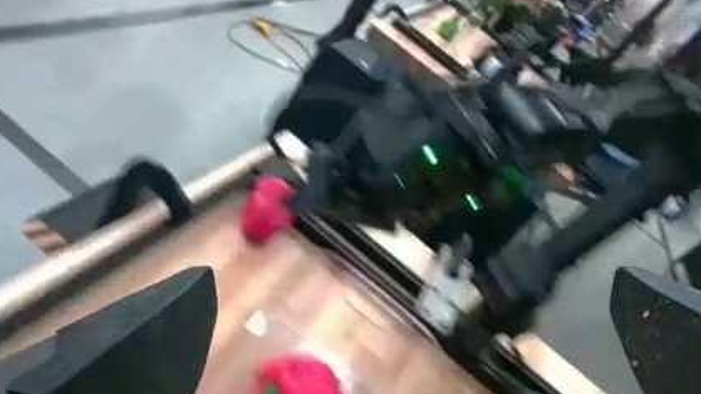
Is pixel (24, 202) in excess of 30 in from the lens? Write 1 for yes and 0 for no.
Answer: 1
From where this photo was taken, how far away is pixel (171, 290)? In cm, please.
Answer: 9.3 cm
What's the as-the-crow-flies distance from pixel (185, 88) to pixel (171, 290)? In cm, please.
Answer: 247.6 cm
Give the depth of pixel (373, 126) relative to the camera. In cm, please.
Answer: 45.0 cm
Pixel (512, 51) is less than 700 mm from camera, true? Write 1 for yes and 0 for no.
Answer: 0
